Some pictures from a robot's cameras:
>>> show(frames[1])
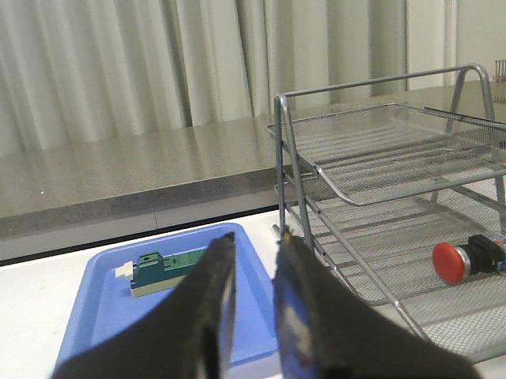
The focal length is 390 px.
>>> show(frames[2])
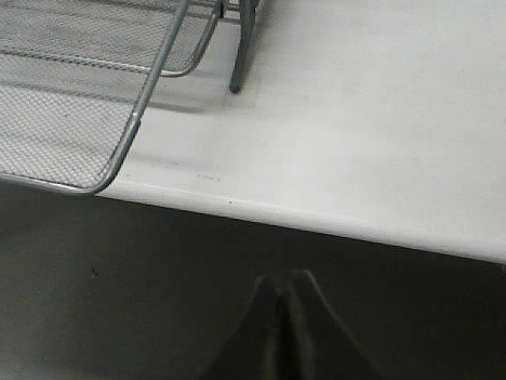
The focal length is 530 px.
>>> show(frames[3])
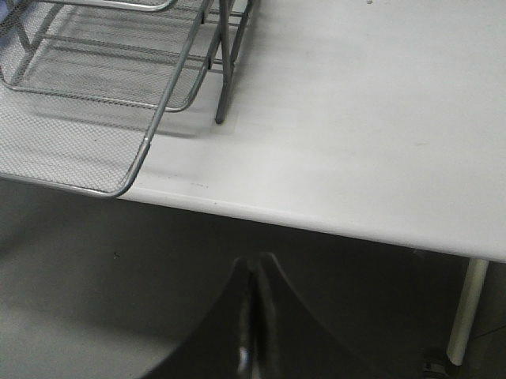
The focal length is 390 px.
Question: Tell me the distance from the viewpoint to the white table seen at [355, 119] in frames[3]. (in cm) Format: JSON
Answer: {"answer_cm": 49.1}

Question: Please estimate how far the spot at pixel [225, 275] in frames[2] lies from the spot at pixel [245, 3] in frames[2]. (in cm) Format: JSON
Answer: {"answer_cm": 81.3}

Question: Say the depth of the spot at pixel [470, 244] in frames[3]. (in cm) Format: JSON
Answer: {"answer_cm": 40.2}

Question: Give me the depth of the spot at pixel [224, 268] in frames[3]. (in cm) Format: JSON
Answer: {"answer_cm": 117.5}

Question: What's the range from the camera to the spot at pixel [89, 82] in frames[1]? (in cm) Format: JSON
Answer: {"answer_cm": 117.6}

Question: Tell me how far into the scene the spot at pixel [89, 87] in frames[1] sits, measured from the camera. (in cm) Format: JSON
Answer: {"answer_cm": 117.7}

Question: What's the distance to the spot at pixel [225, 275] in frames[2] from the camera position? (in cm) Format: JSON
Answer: {"answer_cm": 120.5}

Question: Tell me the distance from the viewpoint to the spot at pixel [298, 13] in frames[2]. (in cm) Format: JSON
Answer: {"answer_cm": 53.3}

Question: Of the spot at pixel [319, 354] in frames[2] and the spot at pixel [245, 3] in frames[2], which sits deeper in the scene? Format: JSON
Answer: {"answer": "spot at pixel [245, 3] in frames[2]"}

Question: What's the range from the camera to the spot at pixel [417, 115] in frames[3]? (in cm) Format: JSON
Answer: {"answer_cm": 49.1}

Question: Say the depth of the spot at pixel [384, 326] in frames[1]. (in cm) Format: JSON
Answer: {"answer_cm": 7.0}

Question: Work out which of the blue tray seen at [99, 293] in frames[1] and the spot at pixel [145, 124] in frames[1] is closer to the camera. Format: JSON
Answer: {"answer": "blue tray seen at [99, 293] in frames[1]"}

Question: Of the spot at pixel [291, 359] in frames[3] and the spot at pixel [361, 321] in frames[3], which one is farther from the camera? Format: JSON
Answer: {"answer": "spot at pixel [361, 321] in frames[3]"}

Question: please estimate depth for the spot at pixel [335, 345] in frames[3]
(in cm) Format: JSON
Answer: {"answer_cm": 6.8}

